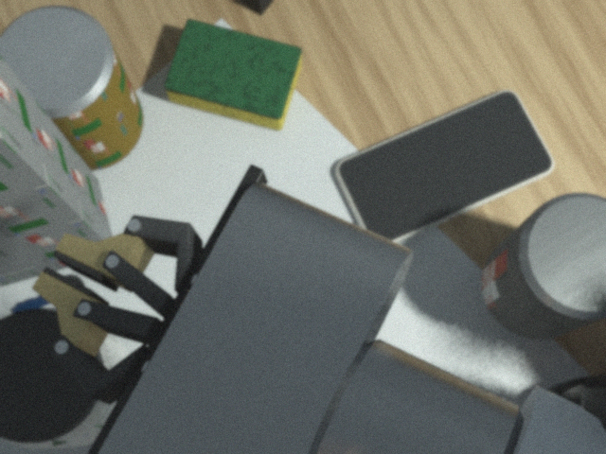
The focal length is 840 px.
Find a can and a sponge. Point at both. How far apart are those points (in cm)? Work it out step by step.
Can: pixel (550, 270), depth ≈ 47.1 cm
Sponge: pixel (234, 74), depth ≈ 58.7 cm
Gap across the image ≈ 22.8 cm
Depth gap = 58.7 - 47.1 = 11.6 cm
Distance = √(gap across the image² + depth gap²) = √(22.8² + 11.6²) = 25.6 cm
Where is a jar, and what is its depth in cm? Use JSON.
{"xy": [44, 386], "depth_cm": 46.4}
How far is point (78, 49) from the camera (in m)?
0.502
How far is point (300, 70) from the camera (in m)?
0.619
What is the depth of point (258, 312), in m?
0.284
